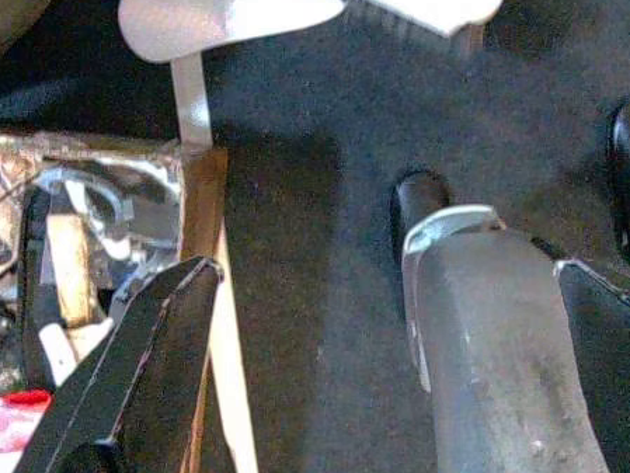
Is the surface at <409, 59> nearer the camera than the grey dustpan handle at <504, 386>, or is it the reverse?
In this photo, of the surface at <409, 59> and the grey dustpan handle at <504, 386>, the one closer to the camera is the grey dustpan handle at <504, 386>.
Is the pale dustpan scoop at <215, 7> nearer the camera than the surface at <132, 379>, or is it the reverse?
In this photo, of the pale dustpan scoop at <215, 7> and the surface at <132, 379>, the one closer to the camera is the surface at <132, 379>.
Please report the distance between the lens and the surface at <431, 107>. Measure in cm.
From the viewpoint of this photo, the surface at <431, 107> is 60.4 cm away.
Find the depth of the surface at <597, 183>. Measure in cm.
The camera depth at the surface at <597, 183> is 61.5 cm.
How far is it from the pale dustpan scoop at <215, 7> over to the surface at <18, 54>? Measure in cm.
distance from the pale dustpan scoop at <215, 7> to the surface at <18, 54> is roughly 21.6 cm
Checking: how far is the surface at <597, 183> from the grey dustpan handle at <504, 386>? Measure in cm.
The actual distance between the surface at <597, 183> and the grey dustpan handle at <504, 386> is close to 54.7 cm.
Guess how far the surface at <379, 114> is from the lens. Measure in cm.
Measured from the camera, the surface at <379, 114> is 61.1 cm away.
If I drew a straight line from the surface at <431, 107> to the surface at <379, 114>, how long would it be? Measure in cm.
Taking depth into account, the surface at <431, 107> and the surface at <379, 114> are 5.6 cm apart.
